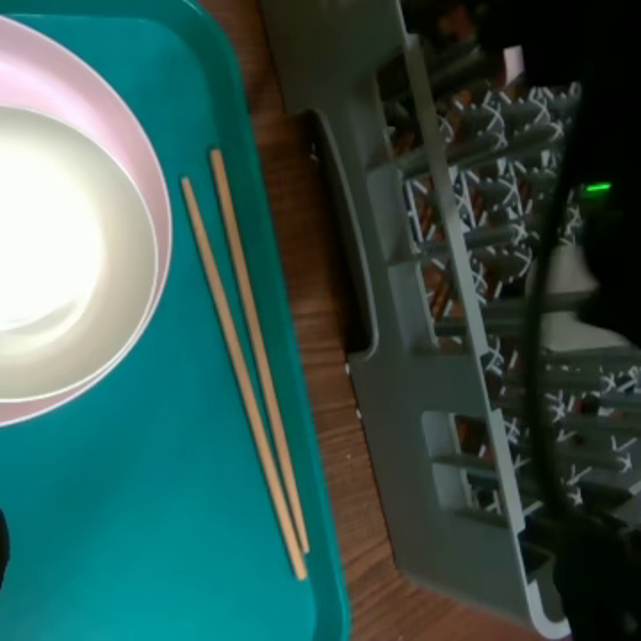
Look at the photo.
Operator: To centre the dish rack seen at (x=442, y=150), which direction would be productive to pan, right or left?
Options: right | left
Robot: right
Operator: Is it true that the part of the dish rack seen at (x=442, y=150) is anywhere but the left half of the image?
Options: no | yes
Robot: yes
